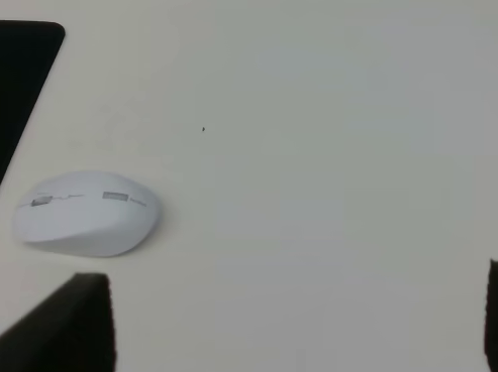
(1) How much length does the mouse at x=86, y=214 have? Tell me briefly.
Solution: Along its longest axis, the mouse at x=86, y=214 measures 0.09 meters.
(2) Could you tell me the width of the mouse at x=86, y=214? Tell me briefly.
Solution: A gripper closing on the mouse at x=86, y=214 needs an opening of about 0.06 meters.
(3) Quick one: depth of the mouse at x=86, y=214? Tell me briefly.
Solution: Seen from the camera, the mouse at x=86, y=214 lies at a depth of 0.38 meters.
